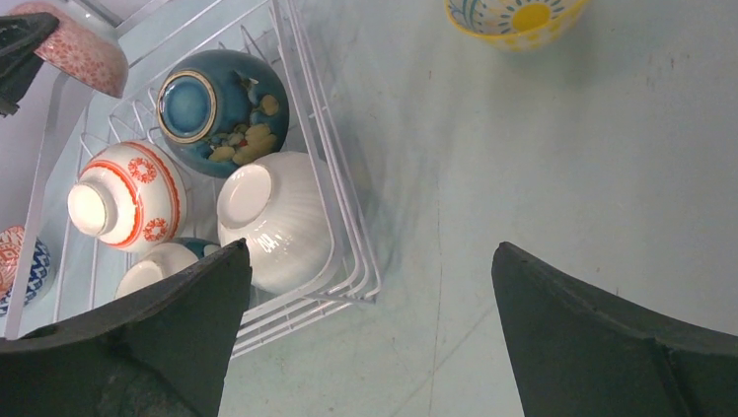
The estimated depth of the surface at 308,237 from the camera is 0.308 metres.
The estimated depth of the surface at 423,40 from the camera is 0.420 metres.
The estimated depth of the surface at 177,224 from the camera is 0.412 metres.
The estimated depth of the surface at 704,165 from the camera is 0.264 metres.
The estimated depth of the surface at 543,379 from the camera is 0.105 metres.
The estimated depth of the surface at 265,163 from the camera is 0.324 metres.
